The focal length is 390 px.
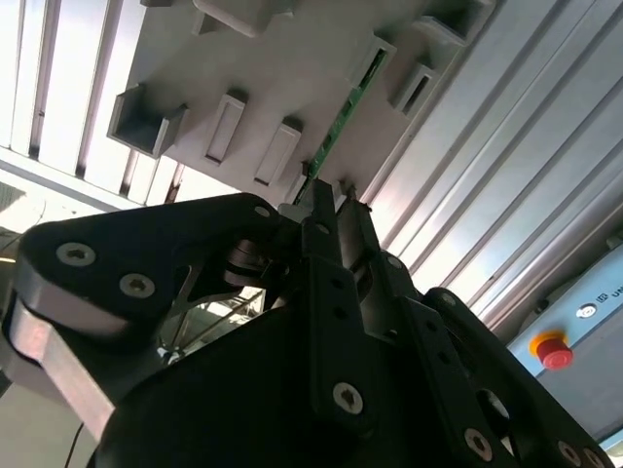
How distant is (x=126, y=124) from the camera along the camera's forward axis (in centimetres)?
28.1

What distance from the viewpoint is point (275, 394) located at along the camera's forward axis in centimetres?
6.9

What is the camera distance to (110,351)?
70 mm

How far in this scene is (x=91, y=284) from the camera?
69mm

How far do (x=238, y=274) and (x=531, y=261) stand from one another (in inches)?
13.93

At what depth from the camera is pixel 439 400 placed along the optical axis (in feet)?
0.240

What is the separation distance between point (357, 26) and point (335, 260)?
0.221 metres

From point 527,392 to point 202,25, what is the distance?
0.253 metres

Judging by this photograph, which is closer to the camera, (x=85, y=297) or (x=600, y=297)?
(x=85, y=297)

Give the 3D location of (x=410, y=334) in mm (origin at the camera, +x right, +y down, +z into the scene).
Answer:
(24, 25, 91)

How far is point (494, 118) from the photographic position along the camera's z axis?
0.304 m

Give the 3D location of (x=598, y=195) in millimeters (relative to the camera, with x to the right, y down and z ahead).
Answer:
(254, -31, 336)

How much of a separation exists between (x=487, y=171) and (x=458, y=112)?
60mm

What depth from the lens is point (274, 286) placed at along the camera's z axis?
0.380ft

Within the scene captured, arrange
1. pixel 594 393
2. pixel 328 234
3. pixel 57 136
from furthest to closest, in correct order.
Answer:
pixel 594 393
pixel 57 136
pixel 328 234

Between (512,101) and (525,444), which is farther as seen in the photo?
(512,101)

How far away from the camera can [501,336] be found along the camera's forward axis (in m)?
0.426

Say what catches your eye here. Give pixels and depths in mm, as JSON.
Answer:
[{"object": "red button", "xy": [552, 349], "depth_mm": 360}]
